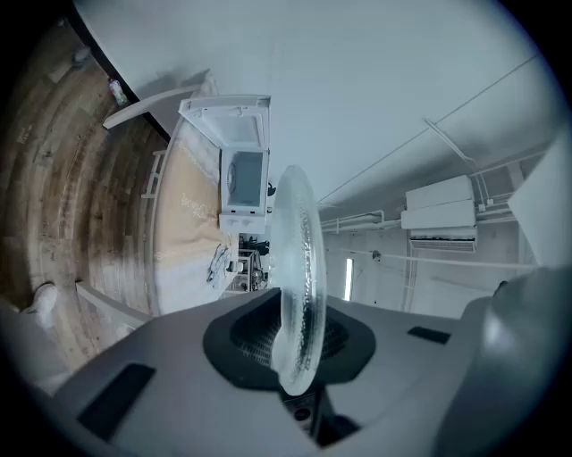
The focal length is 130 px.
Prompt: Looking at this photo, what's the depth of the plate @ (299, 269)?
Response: Estimated at 3.4 in.

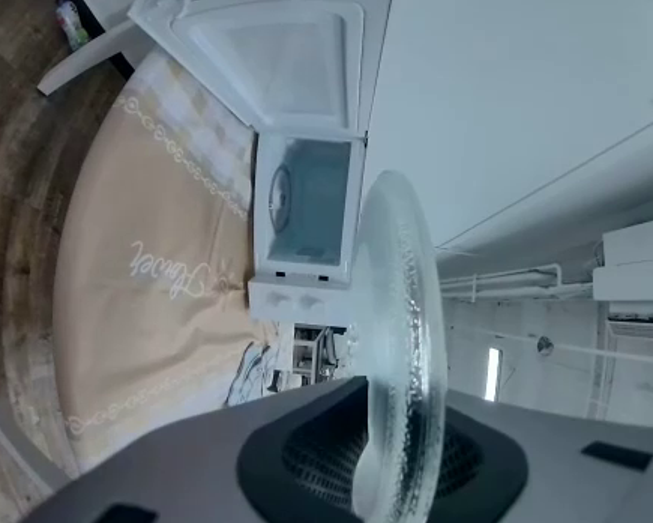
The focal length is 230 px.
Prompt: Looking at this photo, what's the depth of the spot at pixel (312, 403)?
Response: Estimated at 3.1 in.

